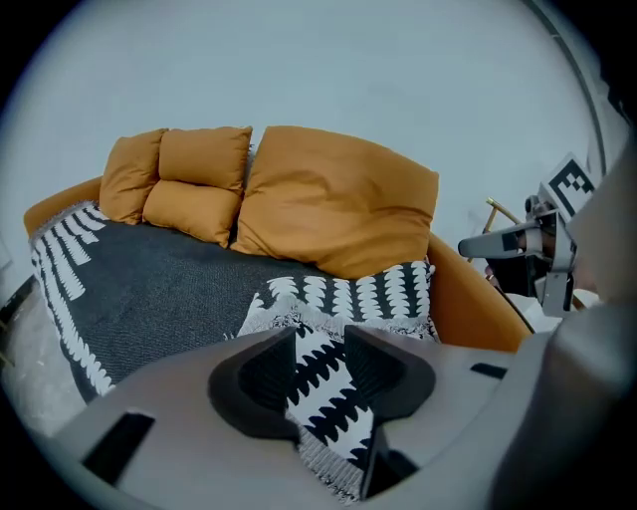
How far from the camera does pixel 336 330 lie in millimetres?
237

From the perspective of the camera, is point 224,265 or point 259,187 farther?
point 259,187

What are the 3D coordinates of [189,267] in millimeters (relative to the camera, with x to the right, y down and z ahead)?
(-280, 28, 263)

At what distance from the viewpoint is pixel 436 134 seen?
0.375 metres

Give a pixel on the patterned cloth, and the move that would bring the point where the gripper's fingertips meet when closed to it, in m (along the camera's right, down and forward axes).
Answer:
(323,383), offset (-0.003, 0.109, 0.044)

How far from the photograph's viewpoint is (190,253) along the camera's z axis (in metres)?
0.298

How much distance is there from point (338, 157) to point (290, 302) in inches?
12.72

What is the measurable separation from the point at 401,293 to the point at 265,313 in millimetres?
282

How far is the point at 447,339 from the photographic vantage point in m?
0.271

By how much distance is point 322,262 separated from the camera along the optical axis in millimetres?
352

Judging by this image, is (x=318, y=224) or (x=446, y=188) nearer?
(x=318, y=224)

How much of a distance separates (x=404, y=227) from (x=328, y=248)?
19.3 cm

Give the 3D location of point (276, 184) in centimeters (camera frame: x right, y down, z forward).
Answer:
(-10.5, -16.7, 33.5)

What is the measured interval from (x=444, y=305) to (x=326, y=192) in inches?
16.24

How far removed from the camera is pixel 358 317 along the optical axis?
0.274 metres

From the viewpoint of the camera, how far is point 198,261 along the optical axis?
285 mm

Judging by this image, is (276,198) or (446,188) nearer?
(276,198)

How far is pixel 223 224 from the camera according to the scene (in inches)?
14.08
